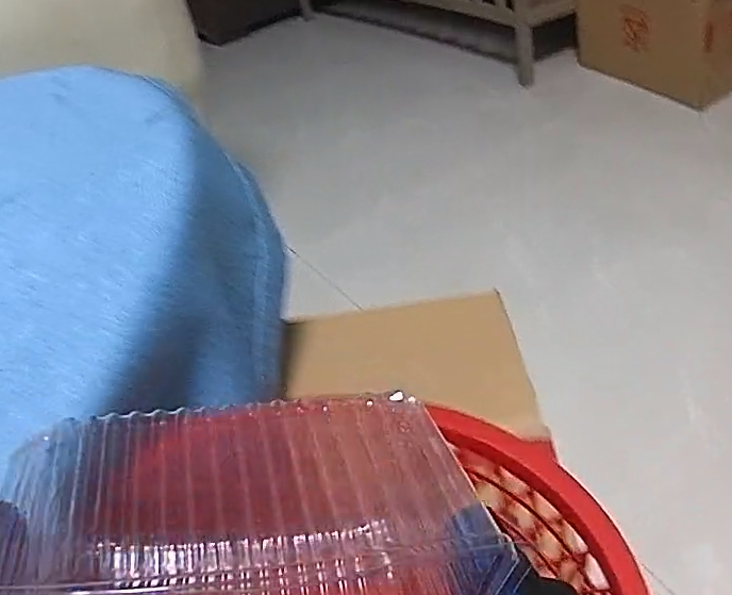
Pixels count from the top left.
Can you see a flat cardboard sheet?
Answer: yes
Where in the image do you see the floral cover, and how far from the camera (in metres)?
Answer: not in the image
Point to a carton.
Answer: (x=665, y=18)
